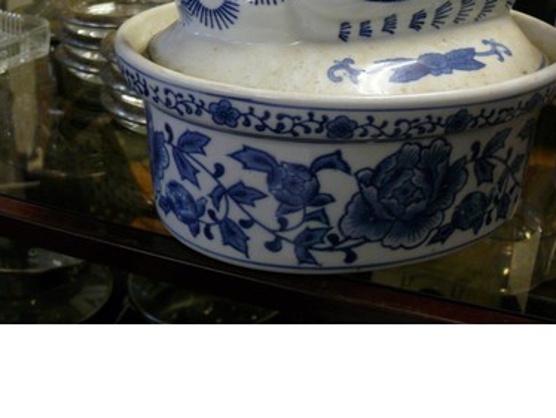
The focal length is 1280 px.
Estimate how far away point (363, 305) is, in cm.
75.1
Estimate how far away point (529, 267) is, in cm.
78.9
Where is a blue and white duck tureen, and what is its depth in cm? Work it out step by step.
Location: (335, 79)
Opposite edges: (134, 17), (527, 146)
Apparent size = √((527 − 134)² + (146 − 17)²) = 414 px
Real size ≈ 23.9 cm
Distance from the camera = focal length × real size / apparent size = 1280 × 23.9 / 414 = 73.9 cm
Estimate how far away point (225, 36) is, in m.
0.75
